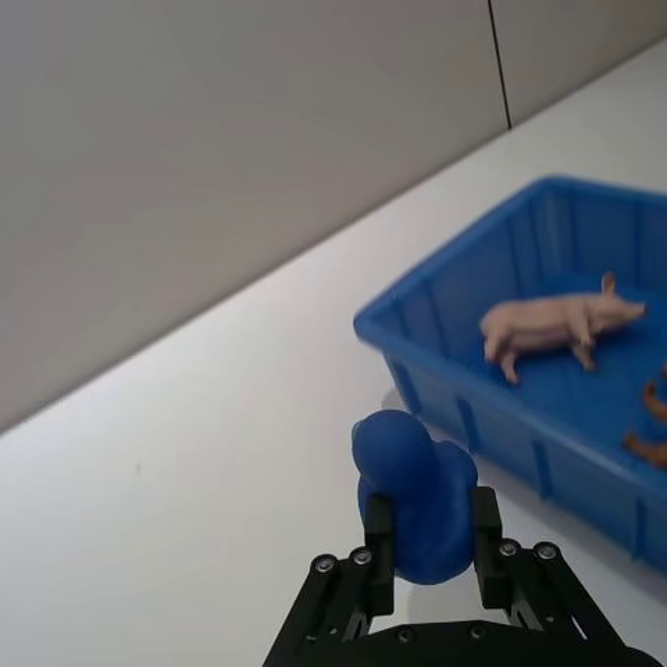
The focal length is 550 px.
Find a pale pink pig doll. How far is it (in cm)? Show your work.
Pixel: (517, 327)
Edges: (485, 353), (645, 309)
Size in the image = sqrt((645 - 485)**2 + (353 - 309)**2) = 166 px
Physical size ~ 9.3 cm
Depth = focal length * physical size / size in the image = 550 * 9.3 / 166 = 30.8 cm
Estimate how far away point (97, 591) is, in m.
0.283
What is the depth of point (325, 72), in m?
0.477
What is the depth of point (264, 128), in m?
0.462
